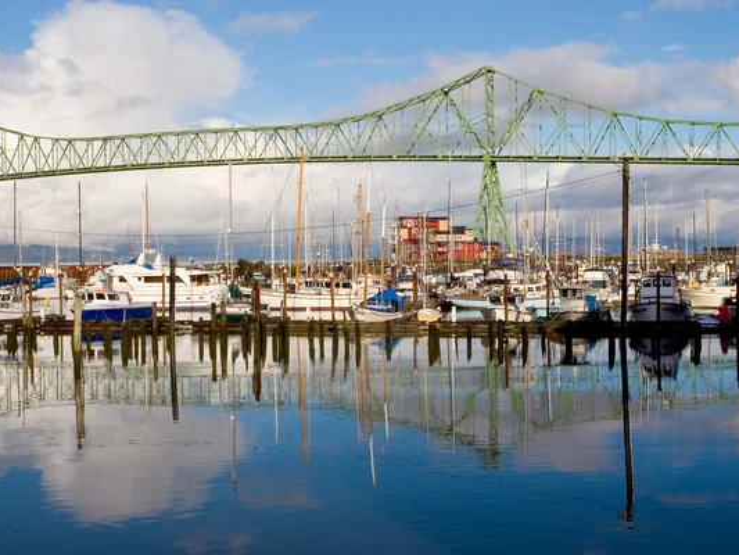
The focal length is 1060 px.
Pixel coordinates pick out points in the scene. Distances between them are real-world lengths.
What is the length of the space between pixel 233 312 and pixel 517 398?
1394 inches

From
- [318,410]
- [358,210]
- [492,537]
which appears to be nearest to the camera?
[492,537]

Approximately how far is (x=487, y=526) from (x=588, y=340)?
35.8 meters

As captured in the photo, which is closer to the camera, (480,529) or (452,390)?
(480,529)

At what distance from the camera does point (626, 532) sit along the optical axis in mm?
14859

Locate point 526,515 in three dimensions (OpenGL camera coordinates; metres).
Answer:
(2.32, -3.53, -15.75)

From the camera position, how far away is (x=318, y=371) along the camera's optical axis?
36809 mm

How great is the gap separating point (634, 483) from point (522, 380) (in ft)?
49.1

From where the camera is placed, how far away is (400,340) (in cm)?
5485

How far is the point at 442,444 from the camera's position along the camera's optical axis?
21.5 metres

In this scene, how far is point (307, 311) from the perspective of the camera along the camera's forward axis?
203 feet

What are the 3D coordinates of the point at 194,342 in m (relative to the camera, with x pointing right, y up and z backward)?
(-8.68, -3.20, -52.70)

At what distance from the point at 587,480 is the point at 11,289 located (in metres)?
54.9

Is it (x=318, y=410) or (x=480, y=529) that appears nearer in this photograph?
(x=480, y=529)

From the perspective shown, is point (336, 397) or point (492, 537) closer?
point (492, 537)

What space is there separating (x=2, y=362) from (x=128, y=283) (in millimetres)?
26647

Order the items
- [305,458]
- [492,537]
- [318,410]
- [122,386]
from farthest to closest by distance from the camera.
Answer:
[122,386] > [318,410] > [305,458] > [492,537]

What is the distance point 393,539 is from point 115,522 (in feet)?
13.8

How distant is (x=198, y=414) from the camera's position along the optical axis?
26.3 metres

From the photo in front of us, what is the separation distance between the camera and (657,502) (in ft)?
53.9

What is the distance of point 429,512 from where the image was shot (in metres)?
15.9

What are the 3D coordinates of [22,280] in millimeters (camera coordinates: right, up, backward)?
(-19377, -195, -59306)

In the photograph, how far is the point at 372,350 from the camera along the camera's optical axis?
4681 centimetres
